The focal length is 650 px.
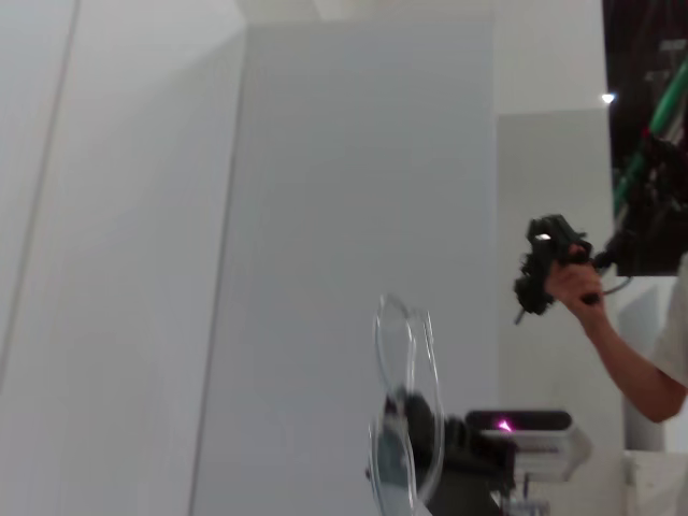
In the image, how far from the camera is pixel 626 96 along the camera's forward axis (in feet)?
16.83

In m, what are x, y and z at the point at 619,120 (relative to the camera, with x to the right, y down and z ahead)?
(2.312, -1.152, 5.410)

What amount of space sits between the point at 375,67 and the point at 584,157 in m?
1.33

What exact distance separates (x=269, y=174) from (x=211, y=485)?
1.533 feet

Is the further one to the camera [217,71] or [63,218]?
[217,71]

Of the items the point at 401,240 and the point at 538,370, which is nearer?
the point at 401,240

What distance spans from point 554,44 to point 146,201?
194.5 cm

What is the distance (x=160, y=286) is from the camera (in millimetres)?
821

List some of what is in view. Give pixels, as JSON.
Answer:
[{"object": "person", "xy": [629, 354]}, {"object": "clear glasses", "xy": [400, 354]}]

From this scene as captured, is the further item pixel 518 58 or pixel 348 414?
pixel 518 58

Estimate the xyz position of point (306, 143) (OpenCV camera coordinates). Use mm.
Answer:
(-48, -187, 1038)

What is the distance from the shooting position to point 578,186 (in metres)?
2.13

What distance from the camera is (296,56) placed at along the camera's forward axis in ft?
3.56

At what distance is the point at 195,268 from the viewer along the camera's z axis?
36.03 inches

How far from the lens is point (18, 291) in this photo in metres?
0.57

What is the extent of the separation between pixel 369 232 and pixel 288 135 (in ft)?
0.69

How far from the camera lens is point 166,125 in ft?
2.73

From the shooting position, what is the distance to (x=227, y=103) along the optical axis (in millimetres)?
1026
